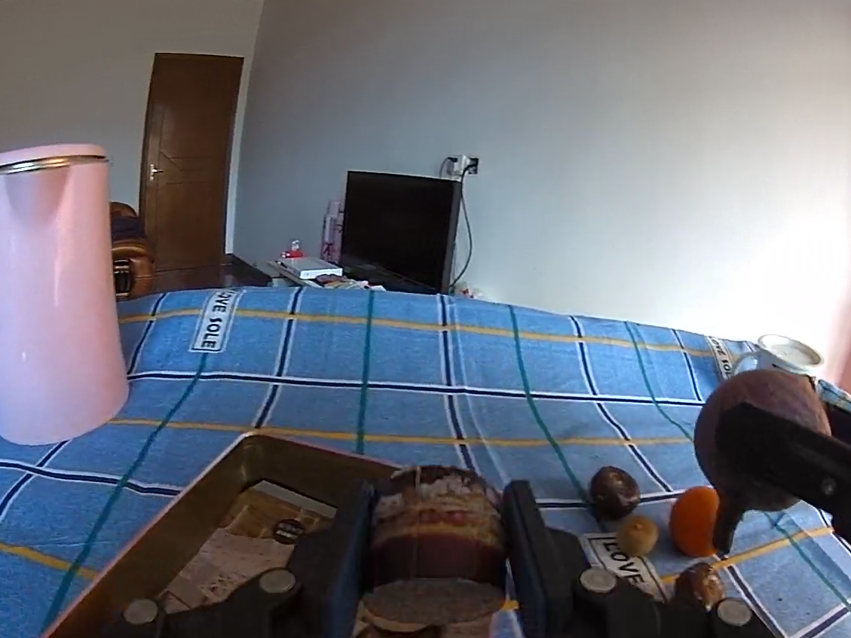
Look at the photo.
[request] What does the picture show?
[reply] A gripper holds a brownish, banded round object over a table with a blue checked cloth, a pink jug, a metal tray and several small round items, with a TV and a door in the room behind.
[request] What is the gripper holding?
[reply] A brownish, banded round object
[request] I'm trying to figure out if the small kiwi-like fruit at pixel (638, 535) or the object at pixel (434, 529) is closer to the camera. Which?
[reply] The object at pixel (434, 529), I think.
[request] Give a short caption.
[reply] Robot gripper over a checked tablecloth
